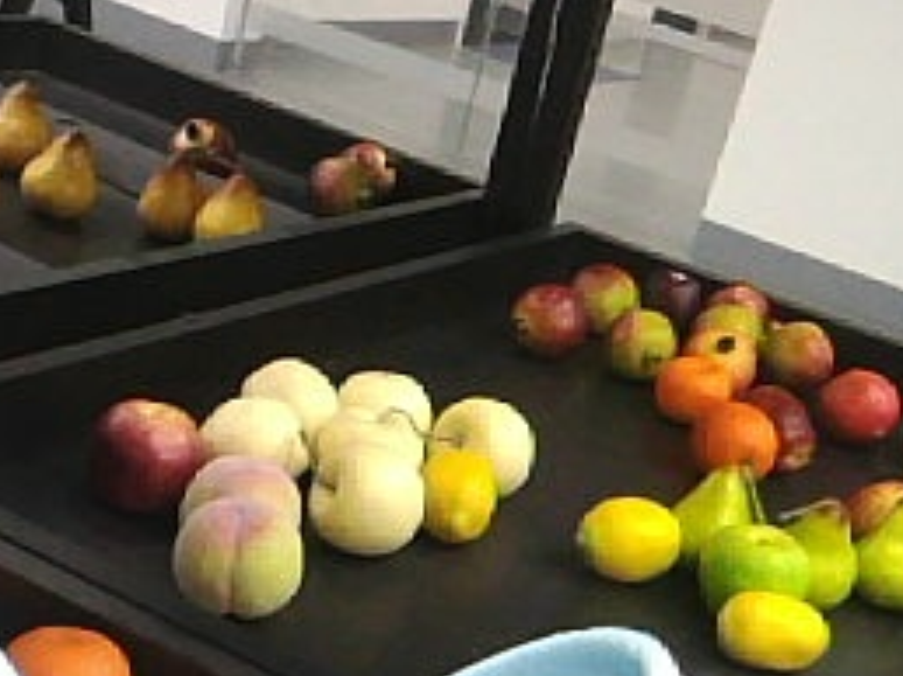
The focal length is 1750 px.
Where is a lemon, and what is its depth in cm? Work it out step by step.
Location: (628, 534)
Opposite edges: (579, 537), (680, 537)
Span in the image = 680 - 579 = 101 px
Real span ~ 7.6 cm
Distance from the camera = focal length * real span / span in the image = 1750 * 7.6 / 101 = 131.7 cm
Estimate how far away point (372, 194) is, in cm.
208.9
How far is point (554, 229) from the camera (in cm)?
200.2
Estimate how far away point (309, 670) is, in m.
0.94
